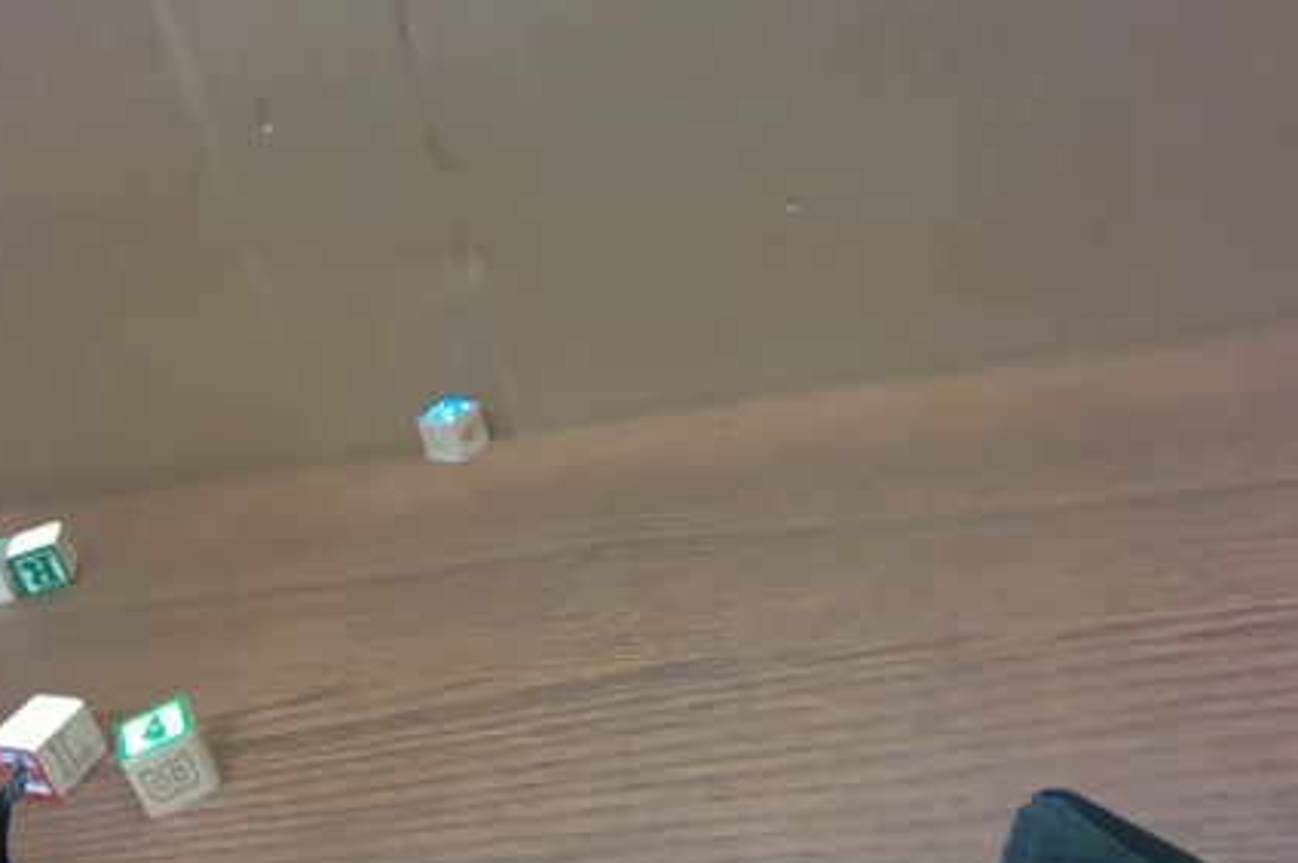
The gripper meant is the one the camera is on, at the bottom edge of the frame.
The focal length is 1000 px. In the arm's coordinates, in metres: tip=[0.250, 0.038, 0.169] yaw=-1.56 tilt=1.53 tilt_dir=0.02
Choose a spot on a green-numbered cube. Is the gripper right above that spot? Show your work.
Green-numbered cube: pixel (163, 751)
Spot straight below the gripper: below the picture
Offset right in the picture ≈ -0.184 m
Offset up in the picture ≈ 0.223 m
Picture right, in the arm's axes = (cos(yaw), sin(yaw)) = (cos(-1.56), sin(-1.56)) = (0.011, -1.000)
Picture up, in the arm's axes = (-sin(yaw), cos(yaw)) = (1.000, 0.011)
Move = offset right * picture right + offset up * picture up = -0.184 * (0.011, -1.000) + 0.223 * (1.000, 0.011) = (0.221, 0.186) m
New position = tip + move = (0.250, 0.038) + (0.221, 0.186) = (0.471, 0.224) m
Length of the move = sqrt(0.221^2 + 0.186^2) = 0.289 m
Lined up (within 0.02 m)? 0.289 >= 0.02, so no
